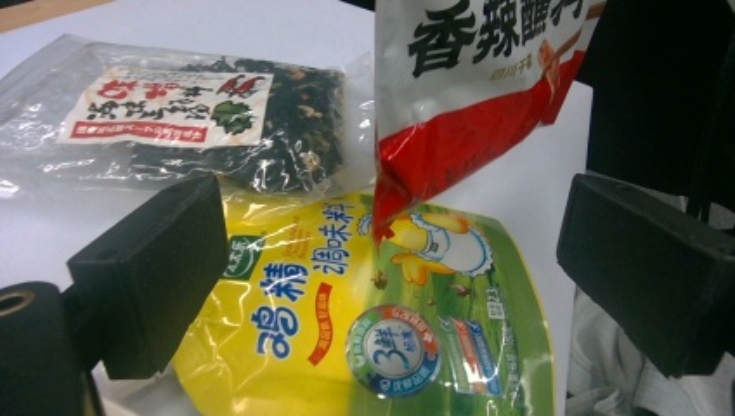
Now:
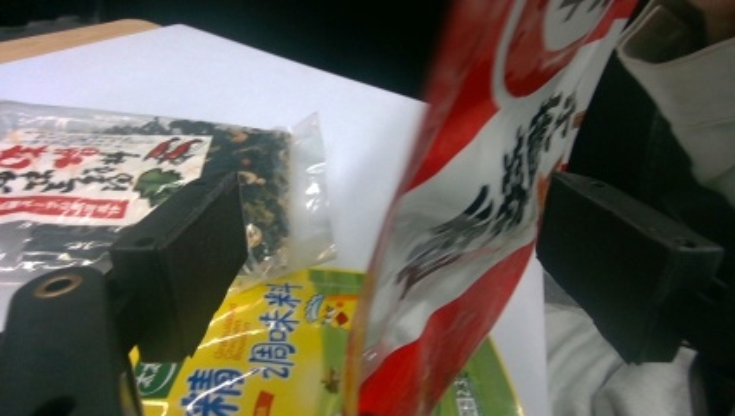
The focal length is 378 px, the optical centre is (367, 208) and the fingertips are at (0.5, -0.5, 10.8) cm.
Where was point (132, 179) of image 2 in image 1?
[209, 109]
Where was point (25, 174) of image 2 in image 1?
[124, 103]
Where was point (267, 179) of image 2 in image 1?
[324, 113]
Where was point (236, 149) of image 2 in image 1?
[295, 86]
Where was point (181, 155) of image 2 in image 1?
[247, 89]
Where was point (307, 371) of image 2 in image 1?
[359, 271]
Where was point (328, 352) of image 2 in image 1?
[377, 258]
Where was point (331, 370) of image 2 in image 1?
[380, 271]
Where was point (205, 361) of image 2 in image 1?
[276, 257]
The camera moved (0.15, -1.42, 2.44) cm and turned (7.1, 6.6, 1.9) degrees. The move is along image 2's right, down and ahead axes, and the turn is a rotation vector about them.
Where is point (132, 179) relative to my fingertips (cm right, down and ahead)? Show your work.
Match in image 1: (209, 109)
Lens distortion: small
With the camera's turn undone = (209, 109) rotated by (-7.1, -6.6, -1.9) degrees = (157, 160)
Shift in x = 157 - 132 = 25 px
Pixels from centre = 157 - 367 = -210 px
Depth = (focal length * move right - pixels from centre * move ahead) / shift = (378 * 0.15 - (-210) * 2.44) / 25 = (56.7 - (-512.4)) / 25 = 569.1 / 25 = 22.8 cm
Right of the camera = (x - centre x) * depth / focal length = (132 - 367) * 22.8 / 378 = -14.2 cm
Down from the camera = (y - centre y) * depth / focal length = (179 - 208) * 22.8 / 378 = -1.7 cm
From the fingertips = (right, down, depth) - fingertips = (-14.2, -1.7, 22.8) - (0.5, -0.5, 10.8) = (-14.7, -1.2, 12.0) cm
Between the fingers? no
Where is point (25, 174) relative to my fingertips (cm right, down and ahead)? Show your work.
Match in image 1: (124, 103)
Lens distortion: small
With the camera's turn undone = (124, 103) rotated by (-7.1, -6.6, -1.9) degrees = (62, 155)
Shift in x = 62 - 25 = 37 px
Pixels from centre = 62 - 367 = -305 px
Depth = (focal length * move right - pixels from centre * move ahead) / shift = (378 * 0.15 - (-305) * 2.44) / 37 = (56.7 - (-744.2)) / 37 = 800.9 / 37 = 21.6 cm
Right of the camera: about -19.8 cm
Down from the camera: about -2.0 cm
From the fingertips = (right, down, depth) - fingertips = (-19.8, -2.0, 21.6) - (0.5, -0.5, 10.8) = (-20.3, -1.5, 10.8) cm
Between the fingers? no
